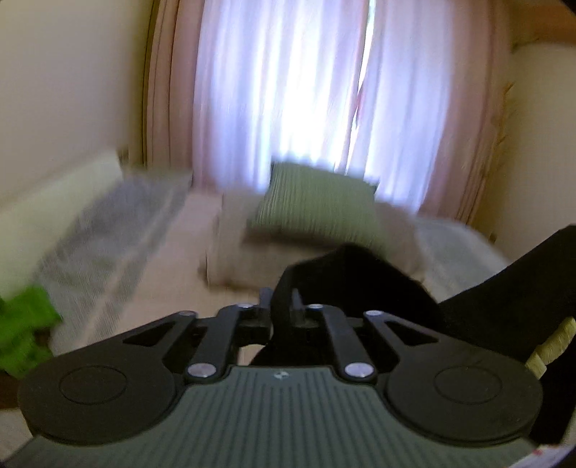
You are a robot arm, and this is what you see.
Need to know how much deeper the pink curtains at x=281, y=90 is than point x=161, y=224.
It's 0.47 meters deeper.
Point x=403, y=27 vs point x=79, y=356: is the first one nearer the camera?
no
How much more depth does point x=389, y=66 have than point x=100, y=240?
Around 0.55 meters deeper.
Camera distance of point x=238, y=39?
The camera is 1.32 meters from point x=238, y=39.
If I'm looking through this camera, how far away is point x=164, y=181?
Its depth is about 1.36 meters.
